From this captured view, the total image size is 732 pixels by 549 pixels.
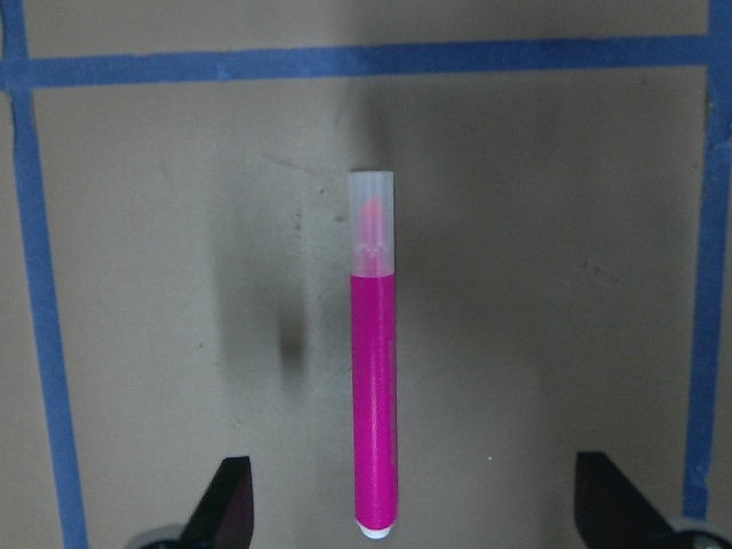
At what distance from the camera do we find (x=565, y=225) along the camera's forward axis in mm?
180

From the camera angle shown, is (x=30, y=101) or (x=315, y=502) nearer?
(x=30, y=101)

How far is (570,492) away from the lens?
19.8 cm

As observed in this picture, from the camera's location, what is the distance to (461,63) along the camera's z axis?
0.17m

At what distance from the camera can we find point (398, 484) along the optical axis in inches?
7.44

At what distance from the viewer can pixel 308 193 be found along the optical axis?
0.588 ft

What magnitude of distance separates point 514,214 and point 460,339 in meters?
0.05

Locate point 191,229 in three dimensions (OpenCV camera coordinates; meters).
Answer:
(-0.062, -0.015, 0.182)

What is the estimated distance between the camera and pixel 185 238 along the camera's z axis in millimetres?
182

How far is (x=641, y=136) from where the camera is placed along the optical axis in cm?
17.5

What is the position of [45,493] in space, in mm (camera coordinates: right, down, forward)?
(-124, 84, 200)

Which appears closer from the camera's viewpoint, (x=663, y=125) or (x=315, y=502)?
(x=663, y=125)

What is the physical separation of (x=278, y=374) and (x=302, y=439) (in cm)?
2.7

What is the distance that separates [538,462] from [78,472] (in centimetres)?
17.2

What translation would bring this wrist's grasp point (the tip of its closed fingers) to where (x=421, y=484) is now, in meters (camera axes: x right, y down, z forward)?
(0.007, 0.020, 0.037)

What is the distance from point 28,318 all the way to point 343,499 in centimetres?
13.2

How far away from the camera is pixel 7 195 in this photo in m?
0.18

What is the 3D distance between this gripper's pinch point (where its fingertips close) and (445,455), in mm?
39

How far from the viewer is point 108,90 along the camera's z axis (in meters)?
0.17

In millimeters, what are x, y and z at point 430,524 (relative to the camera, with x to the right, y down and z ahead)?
(23, 95, 200)

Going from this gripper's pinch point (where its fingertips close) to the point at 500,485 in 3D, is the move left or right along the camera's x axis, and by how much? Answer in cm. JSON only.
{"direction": "right", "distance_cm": 3.6}

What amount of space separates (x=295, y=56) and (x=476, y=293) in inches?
3.91

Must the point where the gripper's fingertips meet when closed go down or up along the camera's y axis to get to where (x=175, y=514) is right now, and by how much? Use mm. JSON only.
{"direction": "down", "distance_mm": 33}

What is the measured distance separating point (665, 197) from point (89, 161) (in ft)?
0.64

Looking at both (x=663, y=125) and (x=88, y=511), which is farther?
(x=88, y=511)
